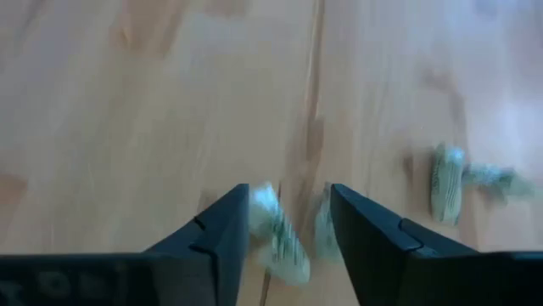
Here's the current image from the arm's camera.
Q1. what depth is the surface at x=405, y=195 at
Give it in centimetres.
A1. Roughly 17.7 centimetres.

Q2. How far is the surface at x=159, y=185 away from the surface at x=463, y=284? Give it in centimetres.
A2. I get 14.4 centimetres.

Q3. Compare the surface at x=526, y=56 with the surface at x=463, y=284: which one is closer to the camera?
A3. The closer one is the surface at x=463, y=284.

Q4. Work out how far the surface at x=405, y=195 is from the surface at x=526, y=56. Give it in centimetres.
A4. I'd say 18.8 centimetres.

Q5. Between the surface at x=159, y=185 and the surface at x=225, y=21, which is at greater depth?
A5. the surface at x=225, y=21

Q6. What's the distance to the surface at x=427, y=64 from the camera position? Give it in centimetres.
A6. Close to 21.8 centimetres.

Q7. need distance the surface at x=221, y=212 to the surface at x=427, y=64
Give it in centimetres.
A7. Just about 21.5 centimetres.

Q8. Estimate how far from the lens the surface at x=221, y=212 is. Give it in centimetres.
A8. It's about 7.9 centimetres away.

